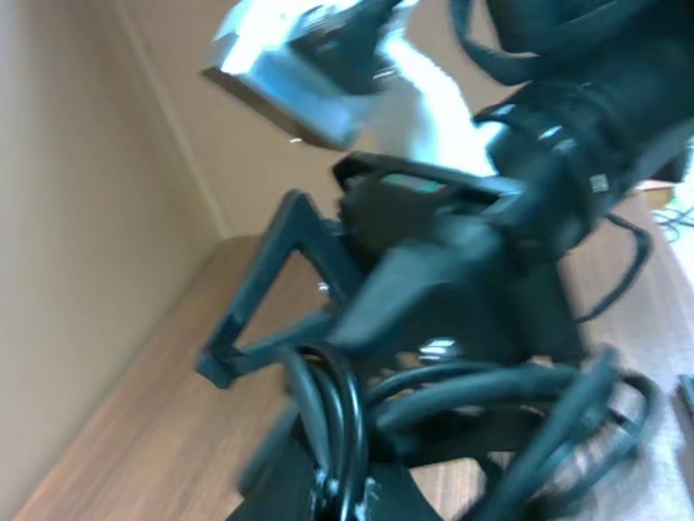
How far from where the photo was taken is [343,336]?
4.47 inches

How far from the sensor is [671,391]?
18.67 inches

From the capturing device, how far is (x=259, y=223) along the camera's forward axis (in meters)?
1.003

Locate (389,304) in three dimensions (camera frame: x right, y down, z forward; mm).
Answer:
(10, 10, 112)

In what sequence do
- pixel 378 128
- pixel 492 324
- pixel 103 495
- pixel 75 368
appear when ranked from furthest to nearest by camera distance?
pixel 75 368 > pixel 103 495 > pixel 378 128 > pixel 492 324

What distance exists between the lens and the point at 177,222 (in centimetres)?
91.0

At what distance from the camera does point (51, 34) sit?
684 millimetres

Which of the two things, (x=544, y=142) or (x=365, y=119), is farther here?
(x=544, y=142)

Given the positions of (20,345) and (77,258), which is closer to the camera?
(20,345)

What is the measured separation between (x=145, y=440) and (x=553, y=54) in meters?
0.639

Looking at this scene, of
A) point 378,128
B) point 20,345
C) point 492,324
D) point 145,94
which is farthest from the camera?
point 145,94

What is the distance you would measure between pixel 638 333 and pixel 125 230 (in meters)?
0.766

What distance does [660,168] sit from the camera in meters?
0.180

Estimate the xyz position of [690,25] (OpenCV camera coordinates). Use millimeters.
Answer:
(119, -82, 162)

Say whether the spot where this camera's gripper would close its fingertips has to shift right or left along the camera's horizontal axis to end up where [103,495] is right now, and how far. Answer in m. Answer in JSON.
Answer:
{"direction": "left", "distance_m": 0.290}

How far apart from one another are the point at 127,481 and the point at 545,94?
61.4 centimetres

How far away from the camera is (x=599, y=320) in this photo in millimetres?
575

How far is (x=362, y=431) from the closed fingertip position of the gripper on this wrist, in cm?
1.8

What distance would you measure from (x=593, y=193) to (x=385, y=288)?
90 millimetres

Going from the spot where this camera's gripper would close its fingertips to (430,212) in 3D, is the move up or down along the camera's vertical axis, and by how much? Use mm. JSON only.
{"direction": "up", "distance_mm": 47}

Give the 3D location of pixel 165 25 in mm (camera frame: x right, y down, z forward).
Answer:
(-312, -404, 797)

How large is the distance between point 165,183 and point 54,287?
302 millimetres

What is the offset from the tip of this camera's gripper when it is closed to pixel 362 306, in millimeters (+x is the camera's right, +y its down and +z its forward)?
(6, -23, 21)

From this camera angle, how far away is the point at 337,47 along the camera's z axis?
0.113m

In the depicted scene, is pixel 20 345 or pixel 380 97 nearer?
pixel 380 97

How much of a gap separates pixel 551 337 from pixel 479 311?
0.034m

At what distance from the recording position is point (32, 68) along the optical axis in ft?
2.144
